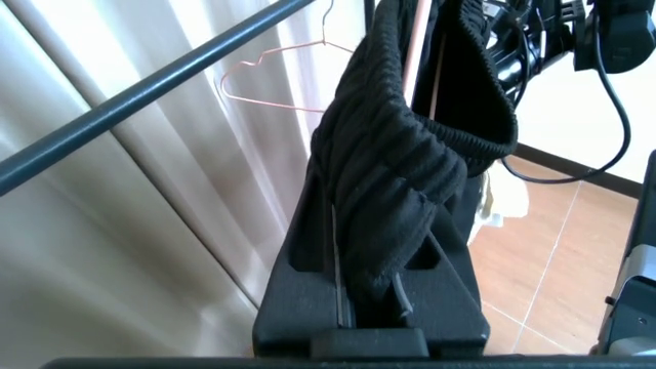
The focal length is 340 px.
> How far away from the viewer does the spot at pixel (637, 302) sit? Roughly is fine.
About 40 centimetres.
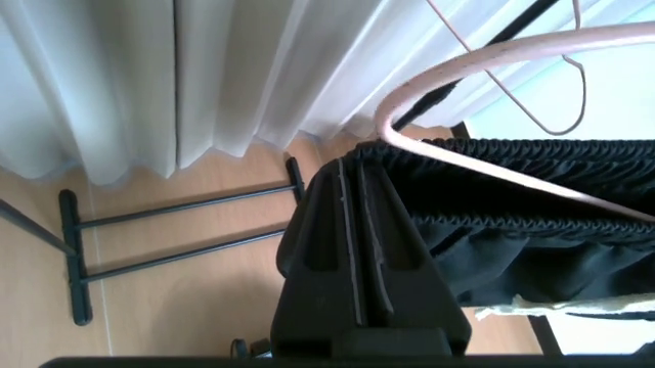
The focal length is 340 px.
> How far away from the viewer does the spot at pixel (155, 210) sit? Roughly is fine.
About 112 centimetres.
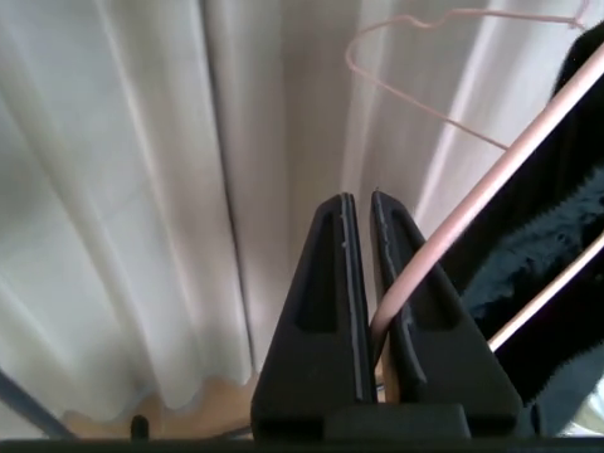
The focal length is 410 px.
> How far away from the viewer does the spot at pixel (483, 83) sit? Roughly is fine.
About 72 centimetres.
